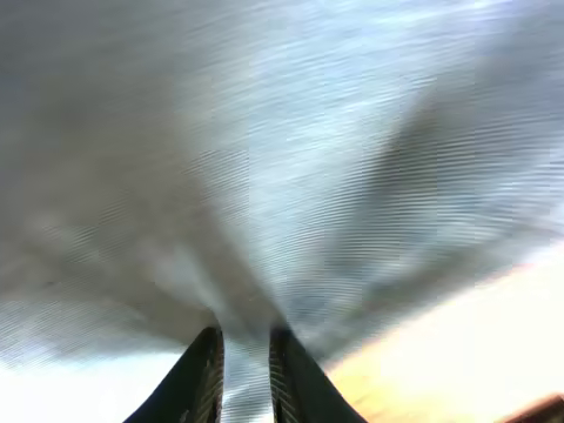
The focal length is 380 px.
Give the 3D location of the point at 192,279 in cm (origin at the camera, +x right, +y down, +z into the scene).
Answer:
(-2.0, 1.5, 8.3)

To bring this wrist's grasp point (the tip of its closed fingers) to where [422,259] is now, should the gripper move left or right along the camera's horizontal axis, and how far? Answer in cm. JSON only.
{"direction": "right", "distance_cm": 4.6}

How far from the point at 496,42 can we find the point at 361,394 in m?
0.129

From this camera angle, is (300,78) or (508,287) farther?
(508,287)

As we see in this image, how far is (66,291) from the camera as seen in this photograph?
0.075m

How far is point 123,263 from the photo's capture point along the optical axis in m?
0.075

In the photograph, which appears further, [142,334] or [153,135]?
[142,334]

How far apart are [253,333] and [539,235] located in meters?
0.085

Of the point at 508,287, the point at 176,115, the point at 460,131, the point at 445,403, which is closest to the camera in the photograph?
the point at 176,115

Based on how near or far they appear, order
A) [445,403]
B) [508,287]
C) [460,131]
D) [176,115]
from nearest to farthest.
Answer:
[176,115] < [460,131] < [508,287] < [445,403]

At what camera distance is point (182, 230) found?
0.074 meters

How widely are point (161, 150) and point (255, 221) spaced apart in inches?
0.99

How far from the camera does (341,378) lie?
13.6cm

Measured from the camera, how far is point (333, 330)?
0.114 meters

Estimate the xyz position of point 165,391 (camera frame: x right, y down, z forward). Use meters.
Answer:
(-0.019, 0.029, 0.061)

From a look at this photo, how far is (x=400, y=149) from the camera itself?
0.256 ft

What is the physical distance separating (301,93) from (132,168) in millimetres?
31

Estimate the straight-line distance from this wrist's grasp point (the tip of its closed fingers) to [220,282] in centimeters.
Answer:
2.0

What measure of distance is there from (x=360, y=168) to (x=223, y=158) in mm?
28

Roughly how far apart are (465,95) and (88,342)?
9.7cm

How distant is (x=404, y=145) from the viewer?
78mm

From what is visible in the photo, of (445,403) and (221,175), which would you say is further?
(445,403)

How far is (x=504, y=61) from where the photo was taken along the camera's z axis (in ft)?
0.238

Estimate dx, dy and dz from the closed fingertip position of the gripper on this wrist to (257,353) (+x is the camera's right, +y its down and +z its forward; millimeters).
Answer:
(2, 7, 16)

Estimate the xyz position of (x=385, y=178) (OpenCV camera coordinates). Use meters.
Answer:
(0.021, -0.007, 0.082)

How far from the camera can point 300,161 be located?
72 mm

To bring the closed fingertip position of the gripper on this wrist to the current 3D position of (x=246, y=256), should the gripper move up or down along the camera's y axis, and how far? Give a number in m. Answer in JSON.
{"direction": "up", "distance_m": 0.024}
